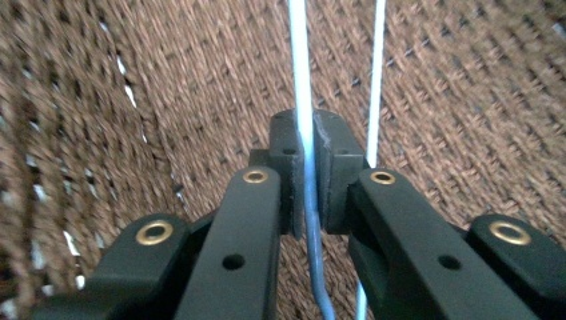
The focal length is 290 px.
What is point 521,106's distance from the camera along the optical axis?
16.0 cm

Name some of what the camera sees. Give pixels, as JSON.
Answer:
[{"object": "hanger wire", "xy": [298, 55]}]

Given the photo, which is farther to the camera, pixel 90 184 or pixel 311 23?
pixel 311 23

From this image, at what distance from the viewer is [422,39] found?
0.556 ft

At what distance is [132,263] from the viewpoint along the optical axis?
54mm

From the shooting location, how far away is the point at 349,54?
173mm

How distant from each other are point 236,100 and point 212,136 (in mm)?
26

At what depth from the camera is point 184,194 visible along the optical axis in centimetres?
17.0

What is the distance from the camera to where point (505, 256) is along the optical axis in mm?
56

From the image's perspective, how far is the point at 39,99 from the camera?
0.10 metres

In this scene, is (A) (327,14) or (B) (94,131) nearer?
(B) (94,131)

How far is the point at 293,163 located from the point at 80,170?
0.07 metres

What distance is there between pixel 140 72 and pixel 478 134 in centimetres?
20.5

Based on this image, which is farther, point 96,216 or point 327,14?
point 327,14

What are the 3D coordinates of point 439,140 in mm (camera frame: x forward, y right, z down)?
(161, 88, -11)

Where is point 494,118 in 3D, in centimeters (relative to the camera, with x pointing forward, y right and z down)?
(16.0, 11.9, -2.3)

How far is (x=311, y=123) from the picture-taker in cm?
10.4

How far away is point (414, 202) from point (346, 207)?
0.02 m
